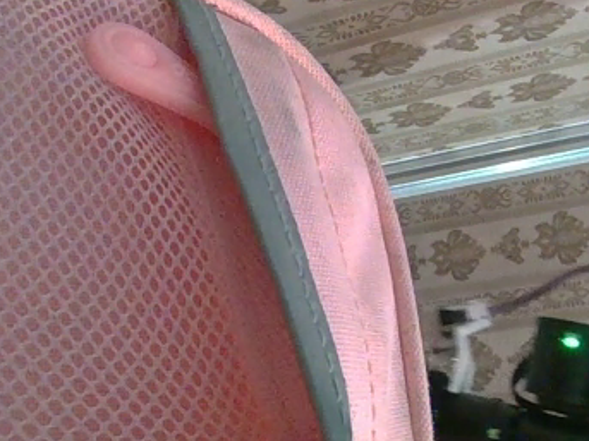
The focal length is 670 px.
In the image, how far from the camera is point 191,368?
0.104m

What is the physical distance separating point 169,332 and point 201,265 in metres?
0.012

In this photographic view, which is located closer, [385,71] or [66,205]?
[66,205]

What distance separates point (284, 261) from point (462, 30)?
557mm

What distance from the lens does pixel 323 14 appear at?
55.5 cm

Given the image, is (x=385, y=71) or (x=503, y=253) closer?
(x=385, y=71)

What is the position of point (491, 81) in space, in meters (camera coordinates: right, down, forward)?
(0.206, -0.145, 0.690)

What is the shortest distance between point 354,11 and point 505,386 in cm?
50.1

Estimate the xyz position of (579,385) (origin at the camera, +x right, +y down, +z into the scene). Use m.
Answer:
(0.203, 0.117, 0.461)

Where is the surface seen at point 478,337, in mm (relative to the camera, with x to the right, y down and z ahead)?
(234, 148, 833)

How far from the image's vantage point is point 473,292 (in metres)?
0.848

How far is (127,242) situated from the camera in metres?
0.107

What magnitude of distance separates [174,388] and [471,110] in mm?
707

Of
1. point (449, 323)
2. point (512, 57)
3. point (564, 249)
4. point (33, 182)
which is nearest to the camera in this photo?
point (33, 182)

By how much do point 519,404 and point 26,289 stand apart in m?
0.461

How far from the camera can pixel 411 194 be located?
906 mm

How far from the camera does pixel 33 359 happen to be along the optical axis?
0.324 feet

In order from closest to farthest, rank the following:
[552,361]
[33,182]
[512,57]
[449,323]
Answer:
[33,182], [552,361], [449,323], [512,57]

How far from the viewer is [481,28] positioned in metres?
0.593

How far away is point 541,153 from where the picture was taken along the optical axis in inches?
32.87

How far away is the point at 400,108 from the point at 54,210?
663 mm

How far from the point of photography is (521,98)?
28.98 inches
